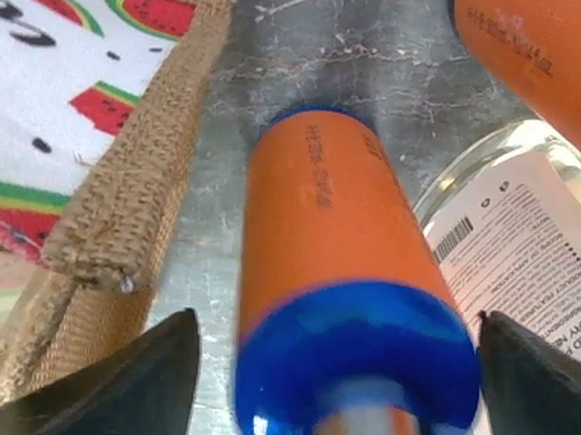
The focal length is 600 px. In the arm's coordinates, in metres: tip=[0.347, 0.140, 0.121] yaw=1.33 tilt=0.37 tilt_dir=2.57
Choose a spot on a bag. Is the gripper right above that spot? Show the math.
Bag: at (133, 187)
Where the gripper would land: (337, 332)
Error right in the image ≈ -0.038 m
Error up in the image ≈ 0.050 m
Image right, in the arm's axes = (cos(yaw), sin(yaw)) = (cos(1.33), sin(1.33)) = (0.238, 0.971)
Image up, in the arm's axes = (-sin(yaw), cos(yaw)) = (-0.971, 0.238)
Move = error right * image right + error up * image up = -0.038 * (0.238, 0.971) + 0.050 * (-0.971, 0.238) = (-0.058, -0.025) m
New position = tip + move = (0.347, 0.140) + (-0.058, -0.025) = (0.289, 0.115) m
Distance to move = sqrt((-0.058)^2 + (-0.025)^2) = 0.063 m
Lined up (within 0.02 m)? 0.063 >= 0.02, so no
